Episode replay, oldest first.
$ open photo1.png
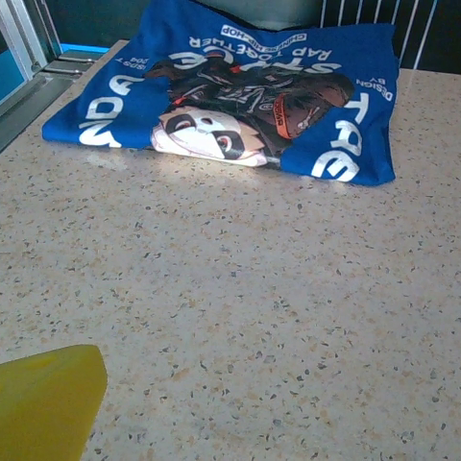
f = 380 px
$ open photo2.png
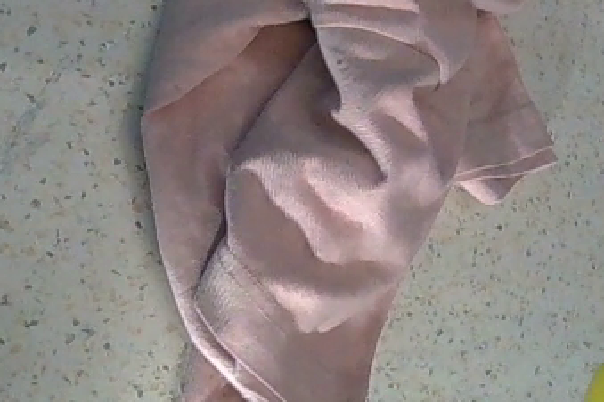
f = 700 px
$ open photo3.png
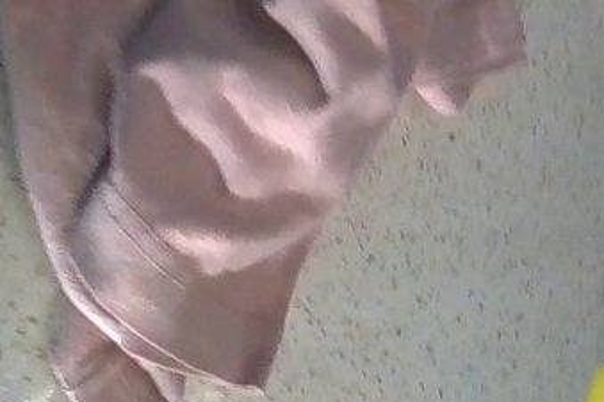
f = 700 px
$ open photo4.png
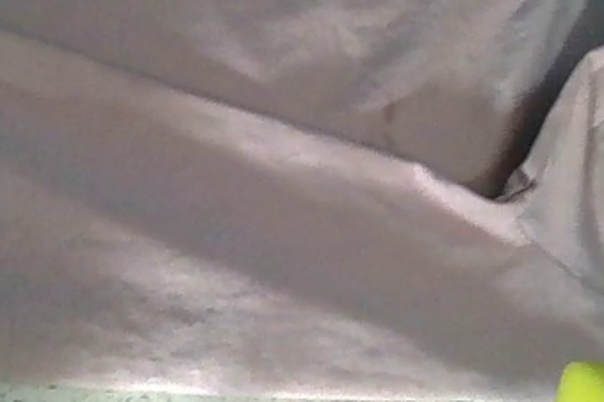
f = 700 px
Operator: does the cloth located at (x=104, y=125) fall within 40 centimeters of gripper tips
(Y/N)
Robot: Y
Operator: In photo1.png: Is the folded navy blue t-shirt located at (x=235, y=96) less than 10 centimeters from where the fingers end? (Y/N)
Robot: N
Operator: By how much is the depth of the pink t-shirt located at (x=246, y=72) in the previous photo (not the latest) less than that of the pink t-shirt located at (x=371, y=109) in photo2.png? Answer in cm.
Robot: 6.7 centimeters
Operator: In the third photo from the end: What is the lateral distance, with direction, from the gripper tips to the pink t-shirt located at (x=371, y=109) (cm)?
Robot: 5.0 centimeters to the right
